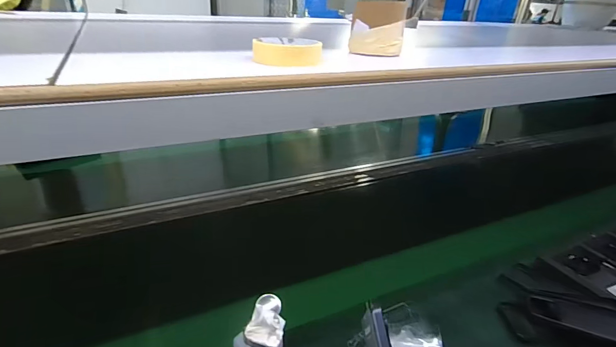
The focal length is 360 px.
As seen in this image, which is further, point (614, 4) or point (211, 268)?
point (614, 4)

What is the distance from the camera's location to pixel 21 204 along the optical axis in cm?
119.0

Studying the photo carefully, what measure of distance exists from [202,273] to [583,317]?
77.2 cm

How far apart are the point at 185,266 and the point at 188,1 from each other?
2056 mm

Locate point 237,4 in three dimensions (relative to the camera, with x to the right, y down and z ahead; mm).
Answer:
(-467, -1104, 2396)

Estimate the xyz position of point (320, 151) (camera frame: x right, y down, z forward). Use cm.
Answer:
(9.6, -17.1, 287.6)

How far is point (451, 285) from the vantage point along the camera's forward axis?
72.8 cm

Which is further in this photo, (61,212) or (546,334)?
(61,212)

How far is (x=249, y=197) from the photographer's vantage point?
3.161 ft

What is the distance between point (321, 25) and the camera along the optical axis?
1.70 meters

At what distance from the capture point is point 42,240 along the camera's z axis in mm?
749

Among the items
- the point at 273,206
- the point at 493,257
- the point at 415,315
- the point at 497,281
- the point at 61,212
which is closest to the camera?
the point at 415,315

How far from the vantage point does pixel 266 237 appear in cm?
92.1

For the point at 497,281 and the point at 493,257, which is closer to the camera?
the point at 497,281

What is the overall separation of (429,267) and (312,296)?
0.922ft

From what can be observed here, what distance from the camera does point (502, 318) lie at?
63.2 centimetres

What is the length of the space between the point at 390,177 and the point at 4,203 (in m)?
1.24

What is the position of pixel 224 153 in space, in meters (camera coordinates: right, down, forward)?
(-0.676, -0.155, 2.864)

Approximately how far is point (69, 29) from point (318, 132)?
1902 millimetres

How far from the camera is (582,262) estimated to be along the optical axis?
0.76 m

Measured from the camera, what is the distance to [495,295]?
68.7cm

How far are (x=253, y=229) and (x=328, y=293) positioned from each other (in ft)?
0.82

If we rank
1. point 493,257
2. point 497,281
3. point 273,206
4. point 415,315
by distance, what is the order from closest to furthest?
point 415,315 < point 497,281 < point 493,257 < point 273,206
